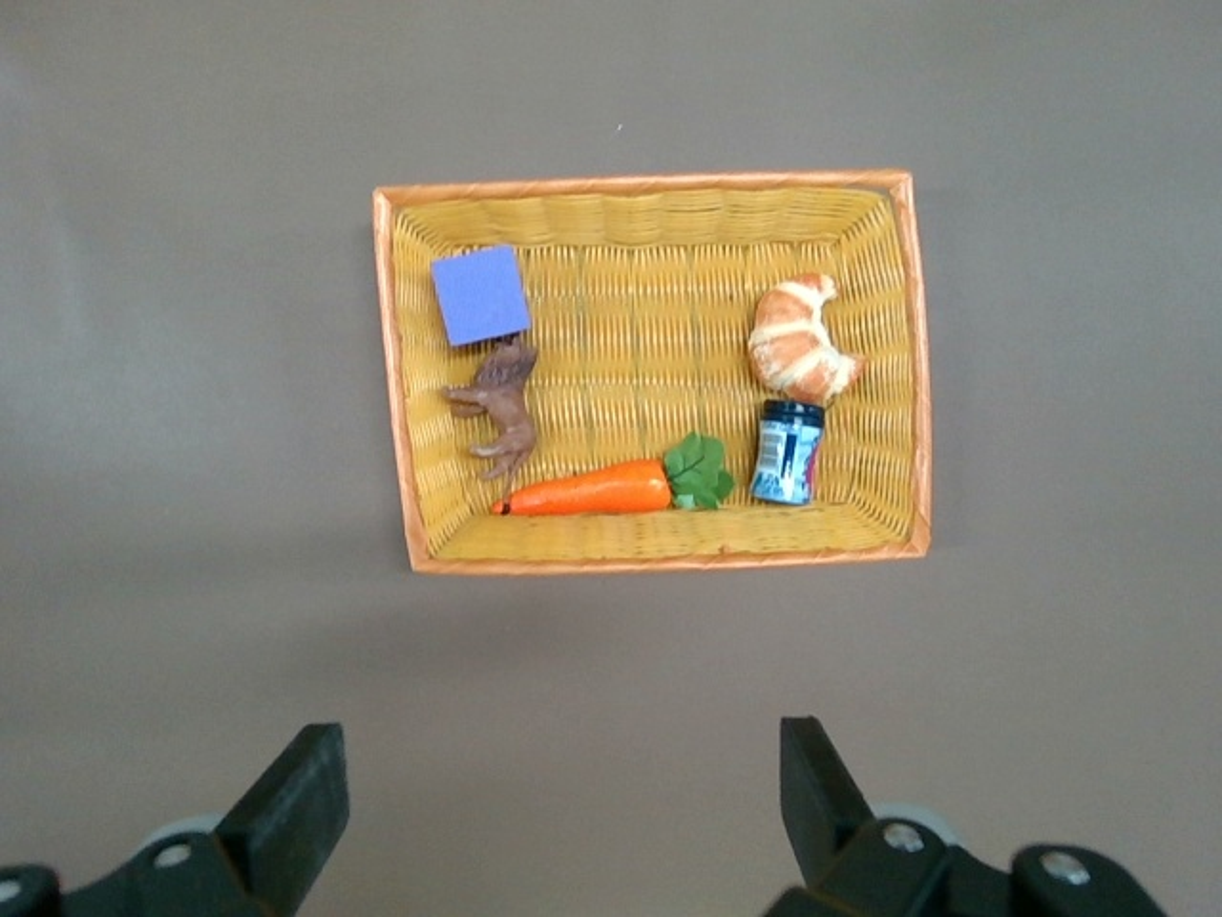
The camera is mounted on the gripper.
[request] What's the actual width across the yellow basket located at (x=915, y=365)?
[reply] 395 mm
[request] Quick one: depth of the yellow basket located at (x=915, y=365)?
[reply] 548 mm
